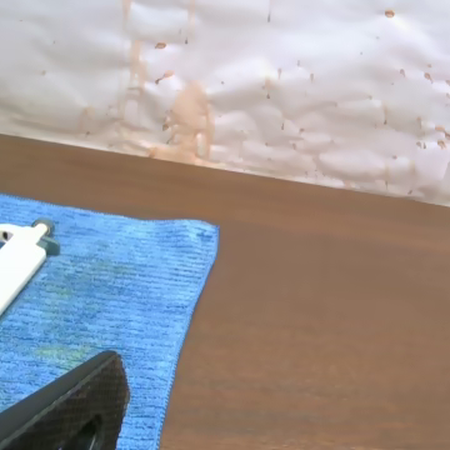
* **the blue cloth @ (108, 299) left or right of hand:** left
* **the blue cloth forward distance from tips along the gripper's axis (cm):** 19
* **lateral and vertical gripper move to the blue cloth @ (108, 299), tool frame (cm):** 16 left, 13 down
